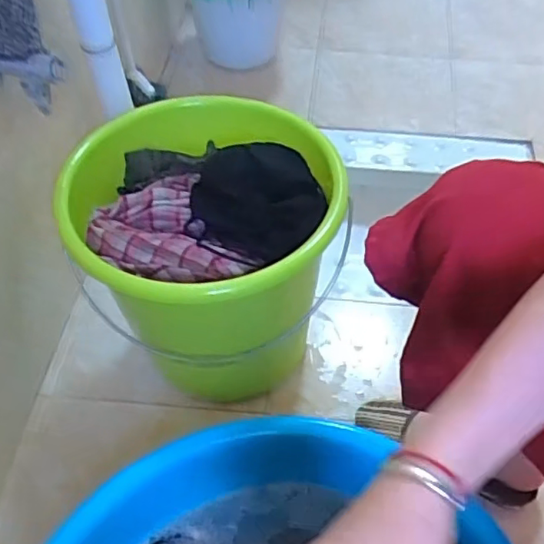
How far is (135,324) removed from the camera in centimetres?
69.0

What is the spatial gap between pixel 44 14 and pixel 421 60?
80.5 centimetres

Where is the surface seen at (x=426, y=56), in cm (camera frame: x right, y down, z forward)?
(34.7, -47.6, 132.1)

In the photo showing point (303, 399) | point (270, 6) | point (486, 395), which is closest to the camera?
point (486, 395)

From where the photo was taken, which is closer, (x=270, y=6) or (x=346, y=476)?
(x=346, y=476)

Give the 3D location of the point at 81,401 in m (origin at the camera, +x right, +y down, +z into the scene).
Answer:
(-0.260, 0.180, 0.827)

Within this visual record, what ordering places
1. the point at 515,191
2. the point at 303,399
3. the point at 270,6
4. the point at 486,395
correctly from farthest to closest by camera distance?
the point at 270,6
the point at 303,399
the point at 515,191
the point at 486,395

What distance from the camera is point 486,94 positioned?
125.5 cm

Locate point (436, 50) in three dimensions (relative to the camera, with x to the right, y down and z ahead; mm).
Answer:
(370, -494, 1333)

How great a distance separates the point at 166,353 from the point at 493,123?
2.777ft

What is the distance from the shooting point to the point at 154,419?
32.33 inches

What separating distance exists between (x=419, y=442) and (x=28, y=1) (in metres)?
0.65

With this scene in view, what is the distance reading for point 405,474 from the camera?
0.950 feet

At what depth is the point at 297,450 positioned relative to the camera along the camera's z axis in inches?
24.77

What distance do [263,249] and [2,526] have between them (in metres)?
0.48

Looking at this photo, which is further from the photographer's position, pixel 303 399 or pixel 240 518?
pixel 303 399

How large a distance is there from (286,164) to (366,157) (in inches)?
18.71

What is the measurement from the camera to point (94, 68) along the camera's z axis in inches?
34.98

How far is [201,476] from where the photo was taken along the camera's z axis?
63.6 centimetres

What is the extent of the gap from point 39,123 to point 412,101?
729 mm

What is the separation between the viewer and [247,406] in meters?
0.82

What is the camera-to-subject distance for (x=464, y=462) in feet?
1.00

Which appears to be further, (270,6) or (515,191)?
(270,6)
